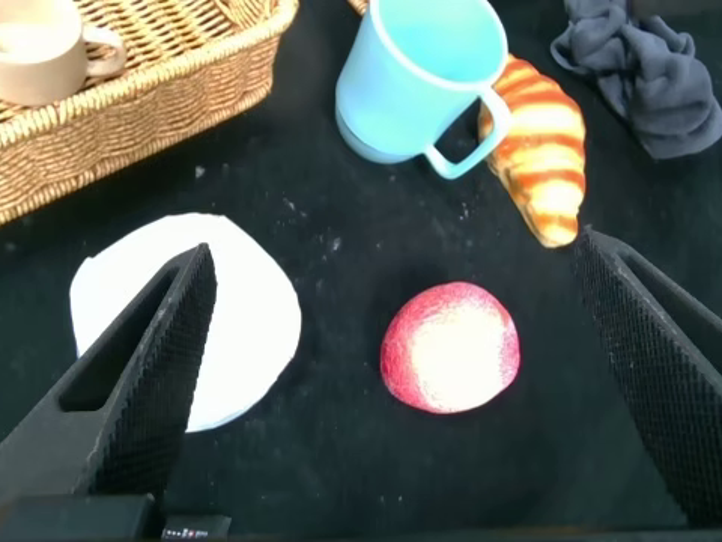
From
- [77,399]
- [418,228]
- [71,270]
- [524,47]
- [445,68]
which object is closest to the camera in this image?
[77,399]

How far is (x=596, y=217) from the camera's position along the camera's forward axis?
377 millimetres

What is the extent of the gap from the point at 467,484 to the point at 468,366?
0.271ft

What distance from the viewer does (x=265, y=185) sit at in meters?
0.29

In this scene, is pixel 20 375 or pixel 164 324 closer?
pixel 164 324

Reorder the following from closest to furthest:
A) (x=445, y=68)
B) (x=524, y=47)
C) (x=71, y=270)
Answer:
(x=71, y=270)
(x=445, y=68)
(x=524, y=47)

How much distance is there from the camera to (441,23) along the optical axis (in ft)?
0.90

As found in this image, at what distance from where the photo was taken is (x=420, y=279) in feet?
1.00

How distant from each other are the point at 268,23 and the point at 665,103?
31.6cm

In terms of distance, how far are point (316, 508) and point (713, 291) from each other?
14.19 inches

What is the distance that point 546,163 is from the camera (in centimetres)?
32.9

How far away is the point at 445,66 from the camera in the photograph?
0.29 metres

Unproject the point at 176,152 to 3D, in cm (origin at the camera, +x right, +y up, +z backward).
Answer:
(-10.7, 6.9, -28.0)

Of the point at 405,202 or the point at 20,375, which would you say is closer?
the point at 20,375

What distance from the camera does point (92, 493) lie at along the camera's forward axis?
0.211 feet

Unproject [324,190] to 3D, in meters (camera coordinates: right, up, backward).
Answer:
(-0.023, 0.050, -0.302)

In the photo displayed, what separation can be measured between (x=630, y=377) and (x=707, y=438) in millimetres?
22

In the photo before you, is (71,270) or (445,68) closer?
(71,270)

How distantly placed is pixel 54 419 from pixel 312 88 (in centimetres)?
28.9

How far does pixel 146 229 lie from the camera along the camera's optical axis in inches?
8.99

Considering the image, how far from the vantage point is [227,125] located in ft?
0.97

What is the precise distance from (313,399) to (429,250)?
120 mm

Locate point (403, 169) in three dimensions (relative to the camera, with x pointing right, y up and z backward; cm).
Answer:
(2.9, 6.8, -32.6)
